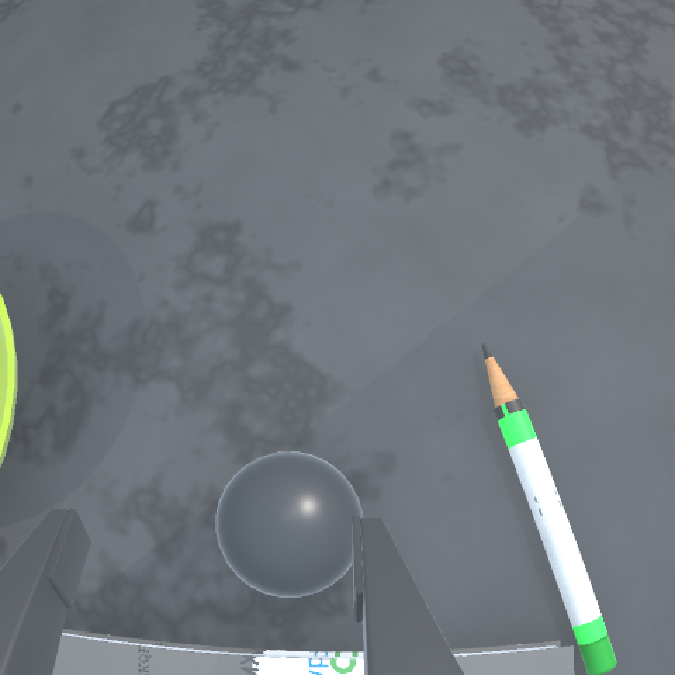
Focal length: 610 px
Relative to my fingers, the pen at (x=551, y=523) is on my right.
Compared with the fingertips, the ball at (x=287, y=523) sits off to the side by 14 mm to the right.
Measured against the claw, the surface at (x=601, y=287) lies right.
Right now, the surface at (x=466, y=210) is 157 mm from the gripper tips.
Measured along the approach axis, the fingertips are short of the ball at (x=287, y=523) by 17 mm.
